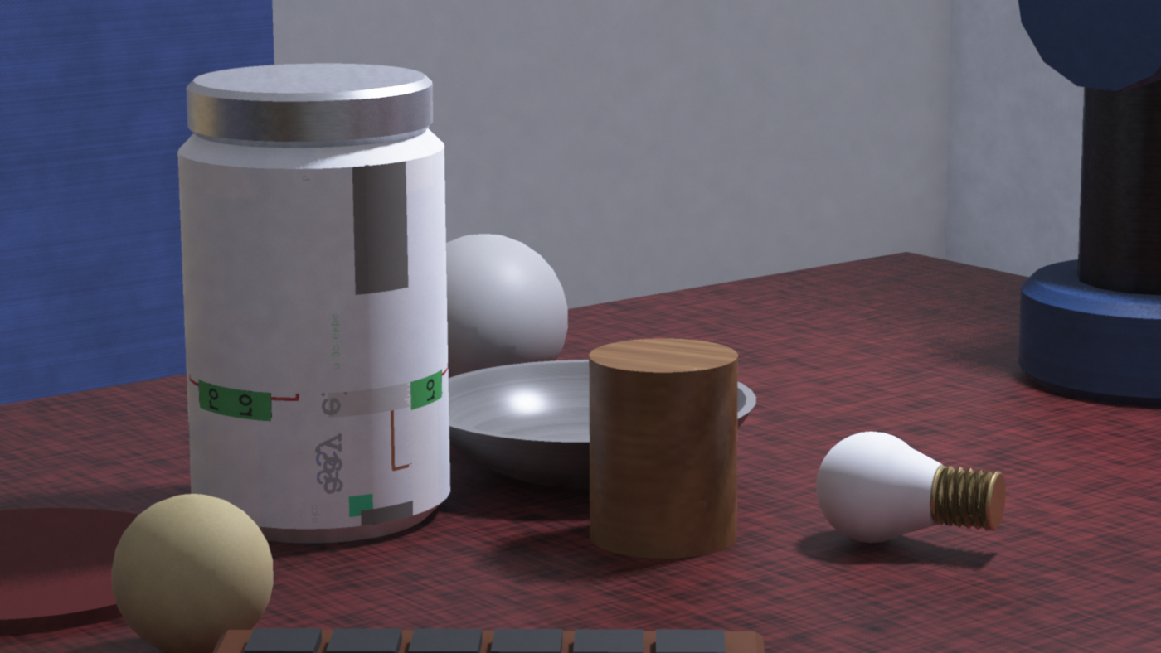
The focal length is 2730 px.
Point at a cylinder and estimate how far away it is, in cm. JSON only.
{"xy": [663, 447], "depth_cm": 74.7}
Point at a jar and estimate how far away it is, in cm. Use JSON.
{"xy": [316, 298], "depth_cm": 74.9}
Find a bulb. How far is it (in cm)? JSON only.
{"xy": [901, 490], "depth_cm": 75.0}
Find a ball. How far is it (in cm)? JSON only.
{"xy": [191, 573], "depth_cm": 65.7}
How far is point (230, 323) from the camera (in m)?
0.756
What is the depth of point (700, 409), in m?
0.747
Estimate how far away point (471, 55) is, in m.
4.429
